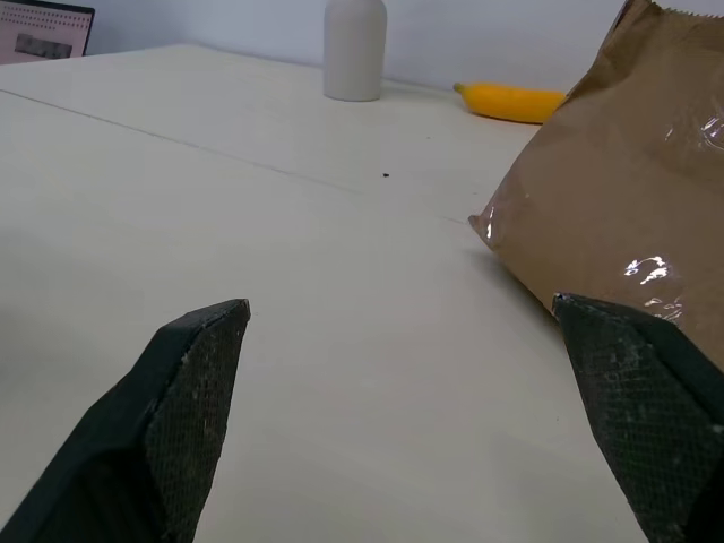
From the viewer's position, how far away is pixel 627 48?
19.9 cm

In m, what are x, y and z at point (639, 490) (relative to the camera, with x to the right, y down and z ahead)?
(0.046, 0.035, 0.072)

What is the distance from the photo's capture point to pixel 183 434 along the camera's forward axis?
67 millimetres

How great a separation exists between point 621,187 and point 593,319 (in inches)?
4.86

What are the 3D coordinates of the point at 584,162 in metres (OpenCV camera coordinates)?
(0.102, -0.049, 0.199)

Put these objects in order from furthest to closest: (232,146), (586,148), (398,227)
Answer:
(232,146)
(398,227)
(586,148)

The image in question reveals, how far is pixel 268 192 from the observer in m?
0.31

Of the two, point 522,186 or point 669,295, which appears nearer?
point 669,295

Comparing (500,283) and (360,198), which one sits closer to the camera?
(500,283)

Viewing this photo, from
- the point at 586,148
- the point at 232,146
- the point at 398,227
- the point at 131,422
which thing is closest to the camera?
the point at 131,422

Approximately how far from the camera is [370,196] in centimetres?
31.7

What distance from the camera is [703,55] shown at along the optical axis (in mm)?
174

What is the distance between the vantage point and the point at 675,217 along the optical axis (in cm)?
16.3

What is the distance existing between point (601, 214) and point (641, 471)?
13.8 centimetres

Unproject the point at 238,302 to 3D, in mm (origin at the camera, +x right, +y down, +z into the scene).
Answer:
(-26, 7, 97)

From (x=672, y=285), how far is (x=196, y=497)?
16.4 centimetres

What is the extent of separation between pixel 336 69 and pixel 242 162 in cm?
25.3

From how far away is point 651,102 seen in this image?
185 millimetres

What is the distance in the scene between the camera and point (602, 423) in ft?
0.27

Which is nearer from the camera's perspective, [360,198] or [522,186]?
[522,186]

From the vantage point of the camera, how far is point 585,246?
7.25 inches

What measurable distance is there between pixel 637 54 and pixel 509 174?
0.07 meters

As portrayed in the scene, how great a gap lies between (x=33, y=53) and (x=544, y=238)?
1007mm
